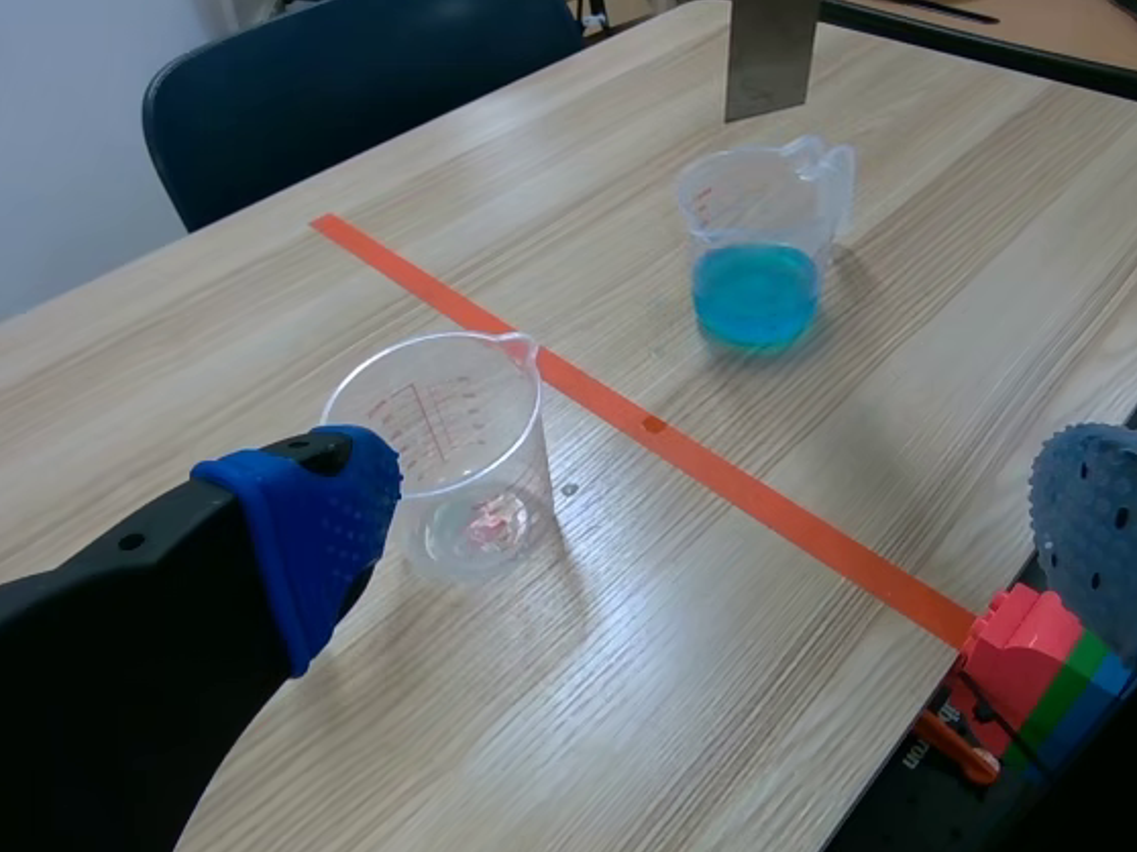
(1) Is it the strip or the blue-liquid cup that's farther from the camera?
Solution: Probably the blue-liquid cup.
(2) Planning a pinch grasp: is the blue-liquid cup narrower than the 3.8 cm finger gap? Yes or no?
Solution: no
